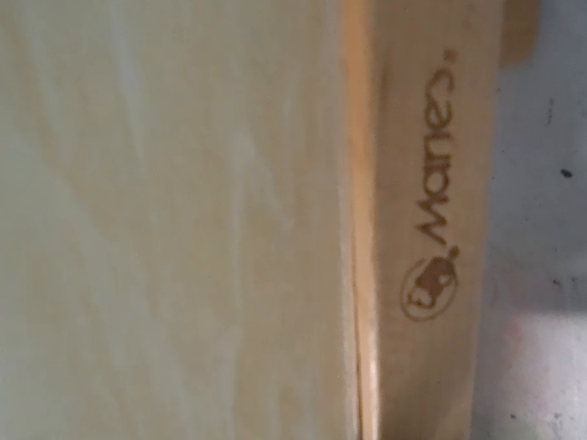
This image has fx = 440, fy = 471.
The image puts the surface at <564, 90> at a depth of 9 cm.
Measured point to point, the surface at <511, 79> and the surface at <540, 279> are 5 cm apart.
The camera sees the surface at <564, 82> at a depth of 9 cm.
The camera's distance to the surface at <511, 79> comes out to 10 cm.
